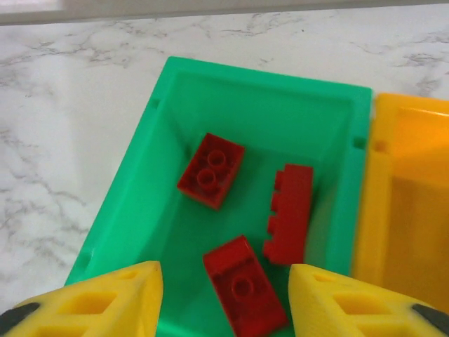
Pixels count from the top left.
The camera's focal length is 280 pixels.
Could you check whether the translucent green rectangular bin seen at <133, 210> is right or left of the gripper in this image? Left.
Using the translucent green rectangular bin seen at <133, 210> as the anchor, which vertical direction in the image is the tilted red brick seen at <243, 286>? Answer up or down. Down.
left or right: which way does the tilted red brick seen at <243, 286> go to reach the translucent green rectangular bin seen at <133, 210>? Left.
